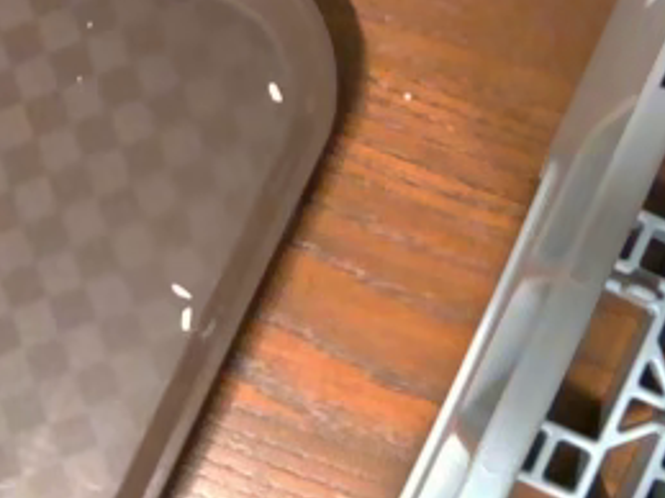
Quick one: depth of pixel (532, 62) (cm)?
The camera is 26.1 cm from pixel (532, 62).
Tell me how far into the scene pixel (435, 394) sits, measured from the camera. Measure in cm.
Pixel (435, 394) sits about 25.4 cm away.
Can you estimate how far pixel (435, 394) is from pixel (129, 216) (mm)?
~111 mm
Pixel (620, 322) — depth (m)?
It's about 0.245 m away.
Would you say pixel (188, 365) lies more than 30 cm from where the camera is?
no
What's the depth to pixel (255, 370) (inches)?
The camera is 10.2 in from pixel (255, 370).
